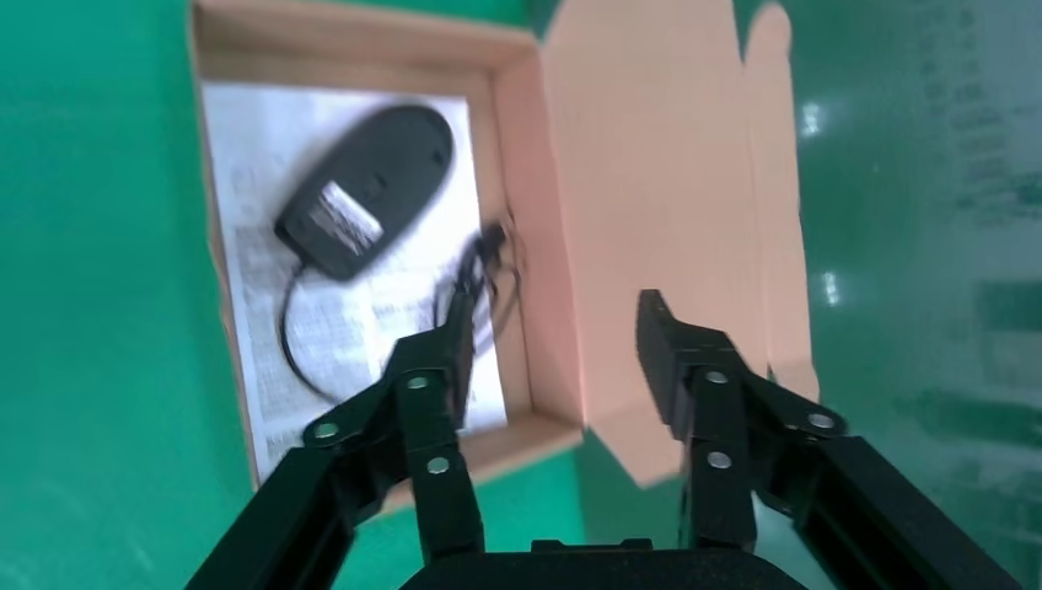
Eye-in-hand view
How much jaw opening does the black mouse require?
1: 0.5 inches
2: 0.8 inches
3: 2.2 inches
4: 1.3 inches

3: 2.2 inches

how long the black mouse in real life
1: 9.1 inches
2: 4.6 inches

2: 4.6 inches

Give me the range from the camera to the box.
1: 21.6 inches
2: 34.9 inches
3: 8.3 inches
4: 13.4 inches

4: 13.4 inches

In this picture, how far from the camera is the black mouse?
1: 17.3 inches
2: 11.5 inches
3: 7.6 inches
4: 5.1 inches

2: 11.5 inches

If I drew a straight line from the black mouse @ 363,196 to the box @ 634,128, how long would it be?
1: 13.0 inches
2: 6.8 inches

2: 6.8 inches

